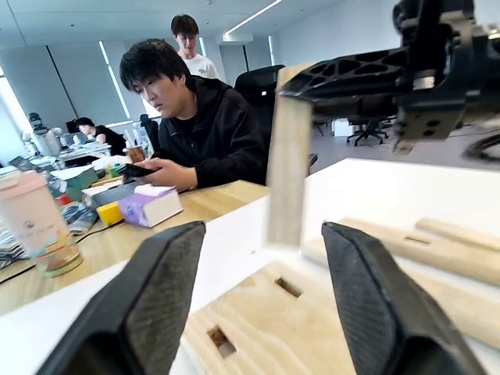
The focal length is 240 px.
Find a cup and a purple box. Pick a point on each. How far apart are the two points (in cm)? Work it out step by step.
Cup: at (35, 223), depth ~ 39.4 cm
Purple box: at (152, 208), depth ~ 55.0 cm
Gap in the image plane ~ 13.0 cm
Depth gap = 55.0 - 39.4 = 15.6 cm
Distance = sqrt(gap in the image plane**2 + depth gap**2) = sqrt(13.0**2 + 15.6**2) = 20.3 cm
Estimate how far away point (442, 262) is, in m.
0.281
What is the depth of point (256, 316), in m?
0.235
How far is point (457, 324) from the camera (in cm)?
21.8
